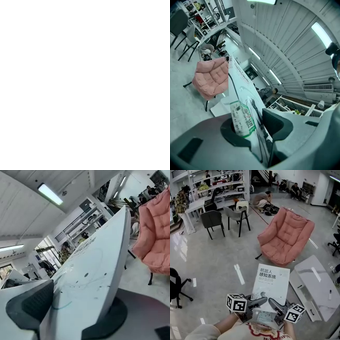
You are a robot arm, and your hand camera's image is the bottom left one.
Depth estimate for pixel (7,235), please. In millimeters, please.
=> 1950 mm
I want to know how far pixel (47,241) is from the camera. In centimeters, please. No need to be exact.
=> 420 cm
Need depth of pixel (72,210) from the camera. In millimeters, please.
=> 3398 mm
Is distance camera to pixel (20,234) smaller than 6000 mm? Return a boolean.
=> true
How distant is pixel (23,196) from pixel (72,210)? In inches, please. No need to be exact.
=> 96 in
